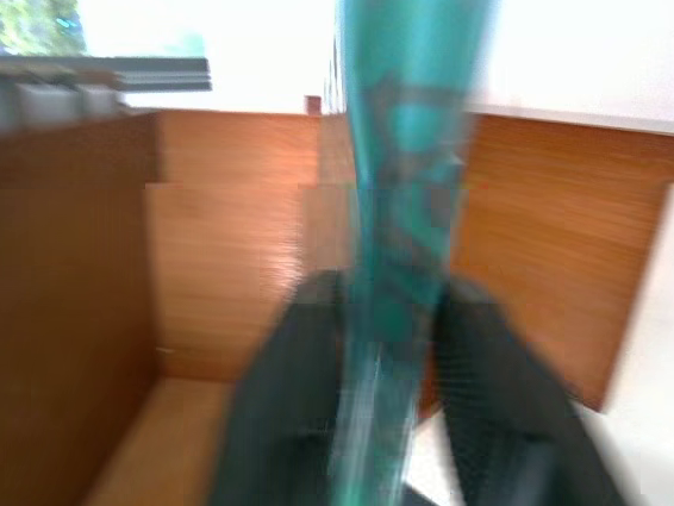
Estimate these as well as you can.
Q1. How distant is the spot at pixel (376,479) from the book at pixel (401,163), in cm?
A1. Approx. 7.4 cm.

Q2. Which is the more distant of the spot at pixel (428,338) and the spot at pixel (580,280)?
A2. The spot at pixel (580,280).

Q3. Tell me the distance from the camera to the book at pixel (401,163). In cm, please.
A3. Approx. 7.5 cm.

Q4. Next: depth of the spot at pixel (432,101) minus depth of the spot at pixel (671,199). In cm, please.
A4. Approx. -13.7 cm.

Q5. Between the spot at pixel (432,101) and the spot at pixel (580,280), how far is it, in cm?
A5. Approx. 21.7 cm.

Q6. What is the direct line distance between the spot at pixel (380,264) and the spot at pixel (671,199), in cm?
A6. Approx. 19.3 cm.

